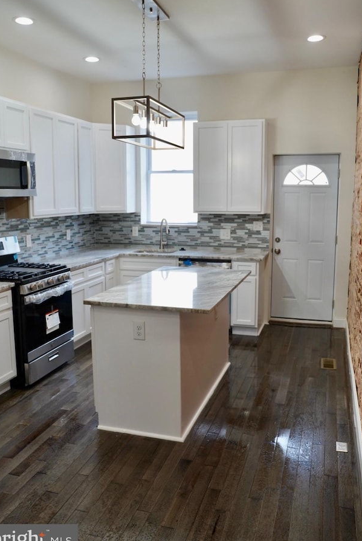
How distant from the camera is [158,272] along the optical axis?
3.98 m

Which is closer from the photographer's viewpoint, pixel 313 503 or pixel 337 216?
pixel 313 503

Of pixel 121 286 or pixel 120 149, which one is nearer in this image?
pixel 121 286

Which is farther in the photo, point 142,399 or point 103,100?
point 103,100

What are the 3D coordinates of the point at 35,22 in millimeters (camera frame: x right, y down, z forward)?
(-1105, -1880, 3587)

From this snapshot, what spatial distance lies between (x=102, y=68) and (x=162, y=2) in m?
1.97

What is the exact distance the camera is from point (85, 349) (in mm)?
4786

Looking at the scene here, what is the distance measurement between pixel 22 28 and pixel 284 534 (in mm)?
3874

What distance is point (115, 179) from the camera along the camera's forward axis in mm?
5569

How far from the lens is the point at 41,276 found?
12.6 ft

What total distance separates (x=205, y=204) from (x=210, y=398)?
2503 mm

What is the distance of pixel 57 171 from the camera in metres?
4.69

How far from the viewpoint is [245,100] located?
17.6 ft

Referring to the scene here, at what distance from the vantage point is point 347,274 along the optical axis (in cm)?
533

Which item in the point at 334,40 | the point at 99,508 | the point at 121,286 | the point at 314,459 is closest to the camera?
the point at 99,508

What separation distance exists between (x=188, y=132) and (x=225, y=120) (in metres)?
0.58

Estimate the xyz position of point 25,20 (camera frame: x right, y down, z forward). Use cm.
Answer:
(-117, -187, 354)

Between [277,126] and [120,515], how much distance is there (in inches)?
170

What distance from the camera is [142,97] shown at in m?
2.89

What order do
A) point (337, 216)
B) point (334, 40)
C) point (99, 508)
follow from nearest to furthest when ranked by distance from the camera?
point (99, 508)
point (334, 40)
point (337, 216)

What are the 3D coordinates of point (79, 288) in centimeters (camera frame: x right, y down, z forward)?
(-99, 17, 465)

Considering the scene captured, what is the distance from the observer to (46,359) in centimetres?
397

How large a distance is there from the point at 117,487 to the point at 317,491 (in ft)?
3.44
